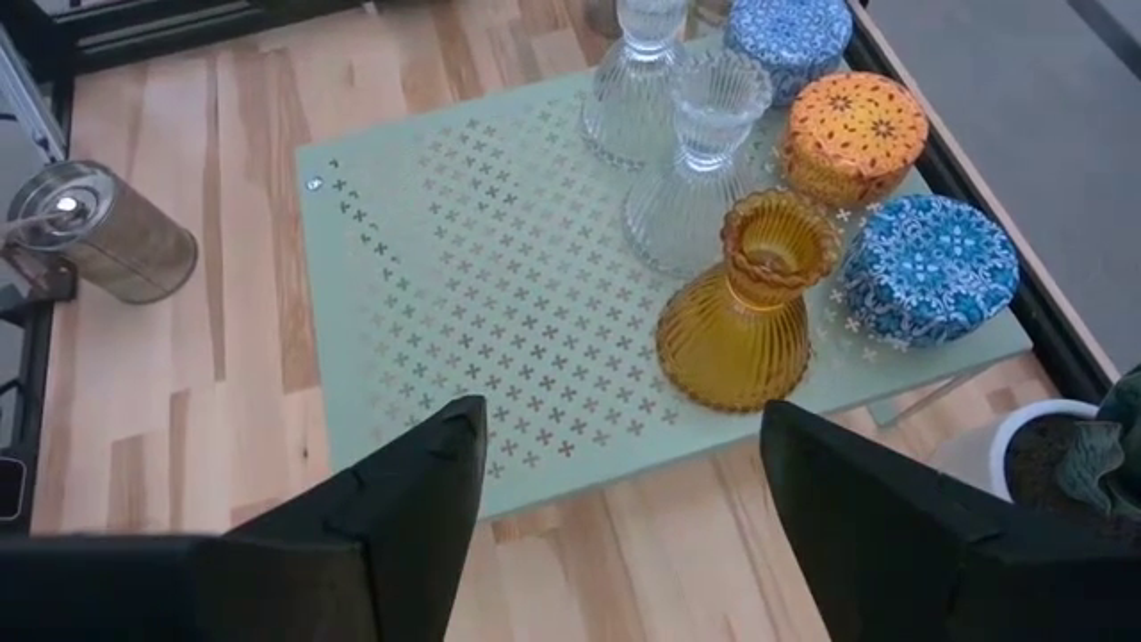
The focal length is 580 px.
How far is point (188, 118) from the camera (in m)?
0.547
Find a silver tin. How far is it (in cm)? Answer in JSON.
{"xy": [132, 250], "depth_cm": 42.2}
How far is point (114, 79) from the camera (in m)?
0.577
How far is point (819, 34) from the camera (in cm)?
28.1
